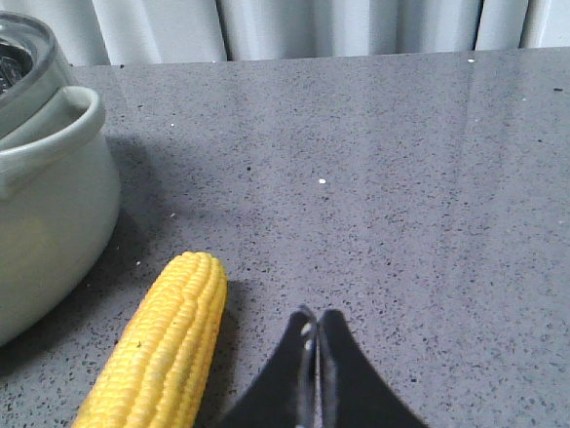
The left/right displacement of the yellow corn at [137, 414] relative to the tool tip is 73 mm left.
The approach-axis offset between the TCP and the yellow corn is 58 mm.
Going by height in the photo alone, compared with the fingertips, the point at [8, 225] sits higher.
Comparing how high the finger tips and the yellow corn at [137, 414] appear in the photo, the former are higher.
